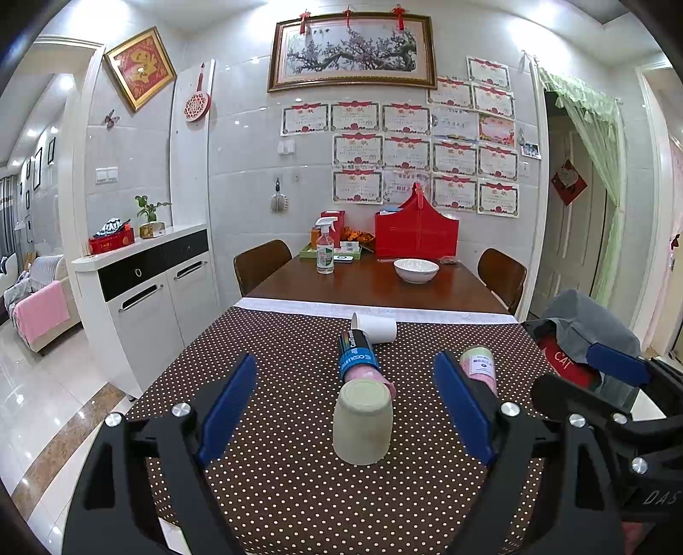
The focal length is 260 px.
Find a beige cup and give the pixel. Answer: (362, 422)
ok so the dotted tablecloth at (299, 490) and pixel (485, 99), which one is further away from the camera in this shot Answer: pixel (485, 99)
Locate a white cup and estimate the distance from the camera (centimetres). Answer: (376, 329), 53.4 centimetres
